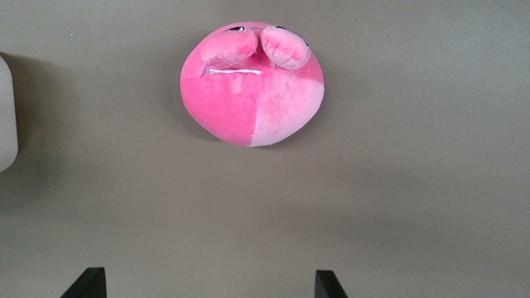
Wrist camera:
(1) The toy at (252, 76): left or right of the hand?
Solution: right
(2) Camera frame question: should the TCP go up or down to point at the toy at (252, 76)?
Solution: up
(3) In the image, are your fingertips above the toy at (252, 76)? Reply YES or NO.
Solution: NO
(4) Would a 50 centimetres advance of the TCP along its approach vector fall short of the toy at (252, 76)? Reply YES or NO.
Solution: NO
